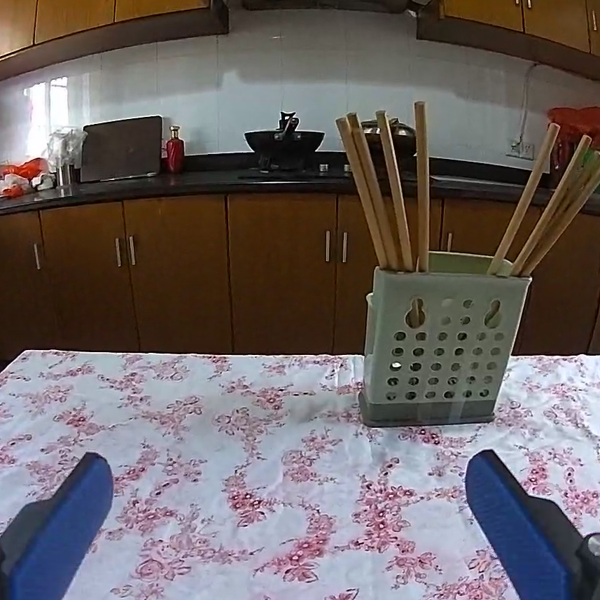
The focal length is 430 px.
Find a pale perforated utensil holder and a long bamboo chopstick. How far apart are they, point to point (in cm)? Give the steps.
Pale perforated utensil holder: pixel (442, 328), depth ≈ 32.9 cm
Long bamboo chopstick: pixel (372, 230), depth ≈ 28.5 cm
Gap in the image plane ≈ 9.3 cm
Depth gap = 32.9 − 28.5 = 4.4 cm
Straight-line distance = √(gap in the image plane² + depth gap²) = √(9.3² + 4.4²) = 10.3 cm
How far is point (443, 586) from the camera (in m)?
0.214
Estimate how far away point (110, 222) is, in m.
1.420
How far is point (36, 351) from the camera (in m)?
0.491
